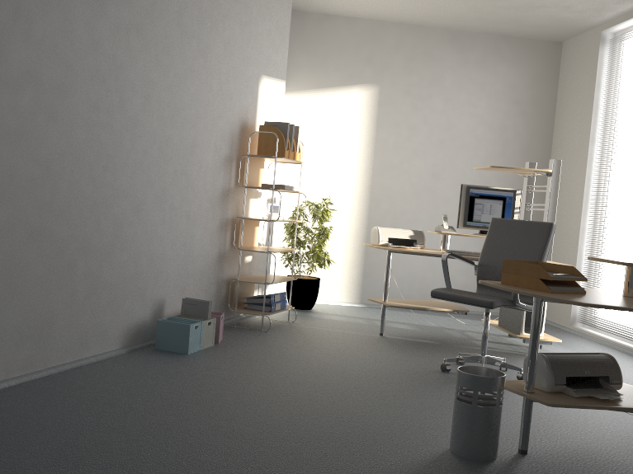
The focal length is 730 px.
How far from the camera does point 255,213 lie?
6.36m

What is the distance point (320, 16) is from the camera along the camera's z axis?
754 cm

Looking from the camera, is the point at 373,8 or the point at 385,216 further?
the point at 385,216

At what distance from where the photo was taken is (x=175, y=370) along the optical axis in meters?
4.24

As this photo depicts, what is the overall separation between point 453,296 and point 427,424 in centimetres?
128

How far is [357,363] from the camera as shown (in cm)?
486

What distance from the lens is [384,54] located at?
25.1 feet

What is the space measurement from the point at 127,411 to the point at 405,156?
197 inches

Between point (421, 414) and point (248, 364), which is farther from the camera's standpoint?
point (248, 364)

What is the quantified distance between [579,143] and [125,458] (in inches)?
234

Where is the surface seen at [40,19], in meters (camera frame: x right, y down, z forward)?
(-1.37, -1.08, 3.63)

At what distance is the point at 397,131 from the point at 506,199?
1856 millimetres

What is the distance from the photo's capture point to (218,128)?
218 inches

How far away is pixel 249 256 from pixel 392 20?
3033 mm

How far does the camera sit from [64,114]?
3.87 meters

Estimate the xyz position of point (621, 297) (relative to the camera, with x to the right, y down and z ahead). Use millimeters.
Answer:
(1375, 272, 3318)

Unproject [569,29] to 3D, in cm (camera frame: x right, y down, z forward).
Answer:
(252, -208, 737)

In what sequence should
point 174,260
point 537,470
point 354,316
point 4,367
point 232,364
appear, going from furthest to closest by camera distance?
1. point 354,316
2. point 174,260
3. point 232,364
4. point 4,367
5. point 537,470

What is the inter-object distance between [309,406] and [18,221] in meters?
1.73

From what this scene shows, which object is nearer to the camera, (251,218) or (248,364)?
(248,364)

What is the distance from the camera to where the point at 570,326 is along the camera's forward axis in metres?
7.22

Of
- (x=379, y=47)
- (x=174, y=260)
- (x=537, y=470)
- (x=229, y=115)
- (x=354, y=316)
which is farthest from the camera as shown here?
(x=379, y=47)

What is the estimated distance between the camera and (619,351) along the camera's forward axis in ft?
20.6
